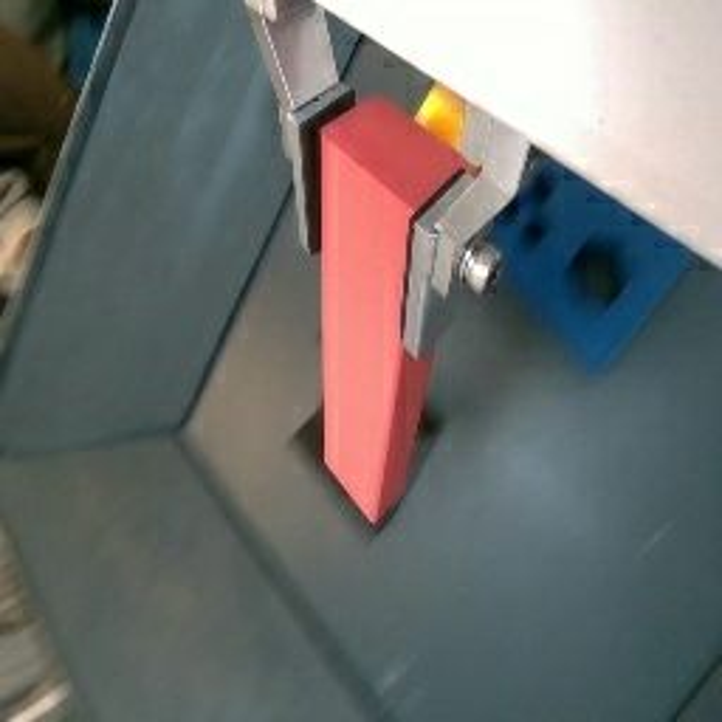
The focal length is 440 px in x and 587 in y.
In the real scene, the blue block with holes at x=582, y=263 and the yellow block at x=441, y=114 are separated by 14.9 cm, point to point.
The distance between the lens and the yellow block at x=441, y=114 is 34.5 cm.
